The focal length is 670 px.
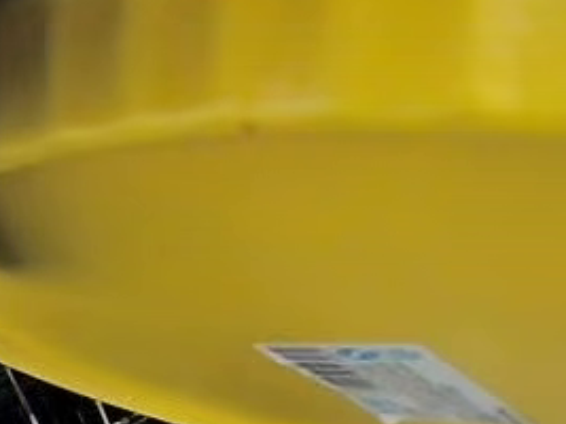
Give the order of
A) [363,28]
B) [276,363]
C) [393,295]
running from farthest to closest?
[276,363] → [393,295] → [363,28]

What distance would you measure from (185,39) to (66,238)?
0.058 meters

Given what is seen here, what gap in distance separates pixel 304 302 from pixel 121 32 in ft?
0.272

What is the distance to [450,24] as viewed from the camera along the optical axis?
68mm

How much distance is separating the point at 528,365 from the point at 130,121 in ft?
0.373

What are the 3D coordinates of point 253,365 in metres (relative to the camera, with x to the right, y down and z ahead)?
(-0.008, 0.039, 0.175)

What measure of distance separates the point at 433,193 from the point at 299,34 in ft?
0.125

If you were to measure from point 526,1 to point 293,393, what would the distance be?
0.139 meters

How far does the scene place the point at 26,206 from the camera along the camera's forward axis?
10.2 cm

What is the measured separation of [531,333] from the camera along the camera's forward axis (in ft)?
0.455

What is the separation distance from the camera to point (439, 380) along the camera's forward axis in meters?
0.166

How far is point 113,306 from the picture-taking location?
14.2cm

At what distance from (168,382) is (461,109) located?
14.3 cm

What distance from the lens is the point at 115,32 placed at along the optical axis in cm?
6.9

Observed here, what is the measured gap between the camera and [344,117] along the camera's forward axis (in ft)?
0.223

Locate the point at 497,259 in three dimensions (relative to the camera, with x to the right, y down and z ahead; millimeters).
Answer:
(32, 7, 113)

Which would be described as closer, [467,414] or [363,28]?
[363,28]

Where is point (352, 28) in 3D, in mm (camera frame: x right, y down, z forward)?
(7, -18, 67)

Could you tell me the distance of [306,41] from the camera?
67 mm

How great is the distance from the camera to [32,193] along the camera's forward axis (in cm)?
9.9

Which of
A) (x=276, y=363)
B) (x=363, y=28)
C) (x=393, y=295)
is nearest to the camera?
(x=363, y=28)

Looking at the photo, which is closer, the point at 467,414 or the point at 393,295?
the point at 393,295
